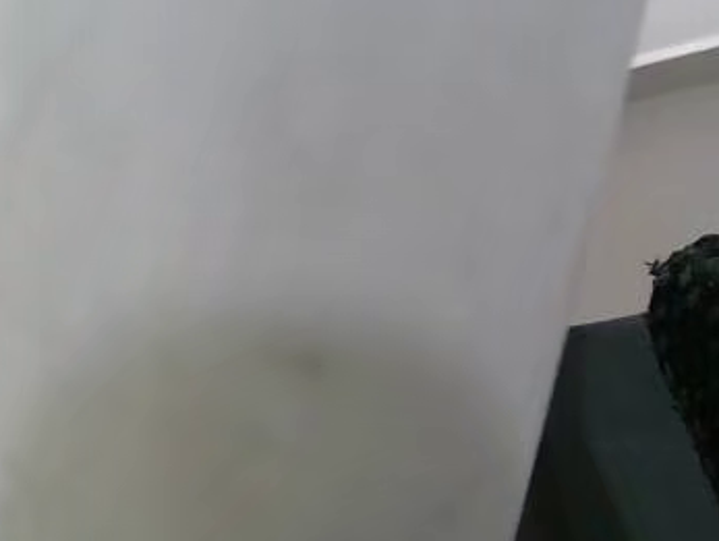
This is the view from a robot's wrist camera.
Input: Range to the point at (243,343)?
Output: Roughly 5.5 cm from the viewpoint.
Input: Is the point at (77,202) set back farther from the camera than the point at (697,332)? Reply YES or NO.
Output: NO
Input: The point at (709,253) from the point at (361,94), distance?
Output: Estimated: 5.1 cm.
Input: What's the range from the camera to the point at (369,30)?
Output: About 5.0 cm.
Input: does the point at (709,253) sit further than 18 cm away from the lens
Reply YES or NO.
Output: NO
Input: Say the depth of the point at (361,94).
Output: Close to 5.1 cm.
